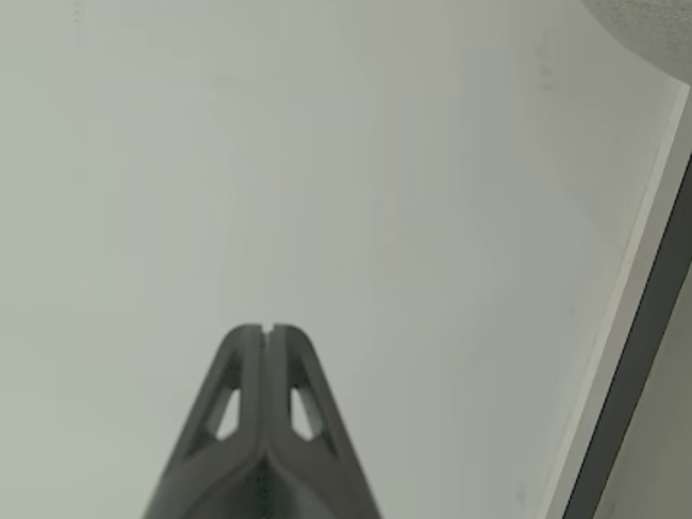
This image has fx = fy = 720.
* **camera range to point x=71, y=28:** 58.9 cm
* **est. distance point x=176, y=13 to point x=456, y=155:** 28.5 cm
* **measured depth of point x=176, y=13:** 59.8 cm
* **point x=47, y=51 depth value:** 59.1 cm
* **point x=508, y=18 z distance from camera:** 64.6 cm
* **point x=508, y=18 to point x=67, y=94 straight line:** 39.5 cm
